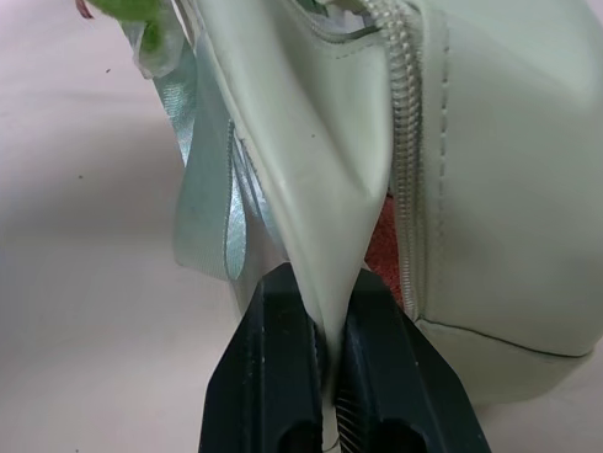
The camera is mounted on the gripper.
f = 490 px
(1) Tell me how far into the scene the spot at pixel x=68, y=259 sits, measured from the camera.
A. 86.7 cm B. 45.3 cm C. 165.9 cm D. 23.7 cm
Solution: D.
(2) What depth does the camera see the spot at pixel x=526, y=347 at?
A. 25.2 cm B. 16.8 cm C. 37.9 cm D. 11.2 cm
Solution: D.
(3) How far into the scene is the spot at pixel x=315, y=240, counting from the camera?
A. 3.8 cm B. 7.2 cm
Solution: B.
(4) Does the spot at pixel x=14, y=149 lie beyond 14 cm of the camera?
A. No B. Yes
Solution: B.
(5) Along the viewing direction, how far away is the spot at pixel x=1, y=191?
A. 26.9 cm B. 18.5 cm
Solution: A.
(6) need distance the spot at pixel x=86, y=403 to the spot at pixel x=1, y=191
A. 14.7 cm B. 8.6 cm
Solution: A.
